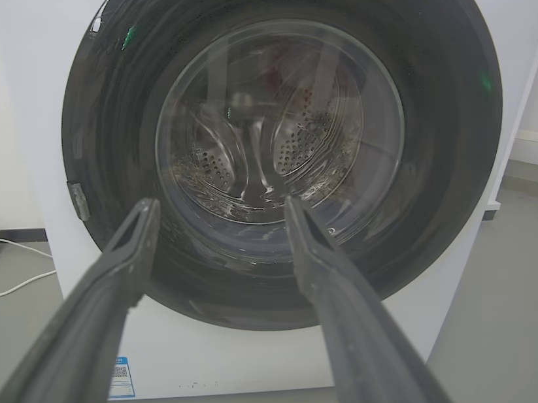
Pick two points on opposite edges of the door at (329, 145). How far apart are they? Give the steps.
Physical size ≈ 49.3 cm
Opposite edges: (62, 145), (497, 145)
Size in the image = 497 - 62 = 435 px
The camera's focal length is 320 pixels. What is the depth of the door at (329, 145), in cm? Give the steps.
Distance from the camera = focal length · physical size / size in the image = 320 · 49.3 / 435 = 36.3 cm
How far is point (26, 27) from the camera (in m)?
0.326
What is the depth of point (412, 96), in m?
0.359
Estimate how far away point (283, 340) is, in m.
0.536
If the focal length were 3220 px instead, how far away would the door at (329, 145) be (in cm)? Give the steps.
Distance from the camera = focal length · physical size / size in the image = 3220 · 49.3 / 435 = 364.9 cm
